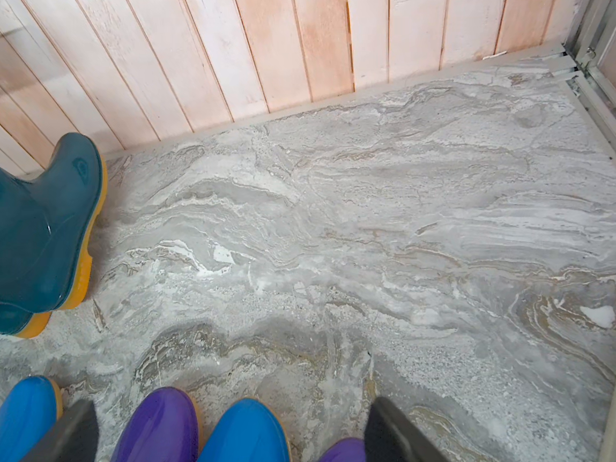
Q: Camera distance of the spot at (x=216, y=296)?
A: About 426 millimetres
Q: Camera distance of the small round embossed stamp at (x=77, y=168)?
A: About 434 millimetres
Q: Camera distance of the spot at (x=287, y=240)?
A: About 446 millimetres
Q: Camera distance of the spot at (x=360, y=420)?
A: About 345 millimetres
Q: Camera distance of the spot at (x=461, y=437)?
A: About 331 millimetres
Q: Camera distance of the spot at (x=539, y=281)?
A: About 380 millimetres
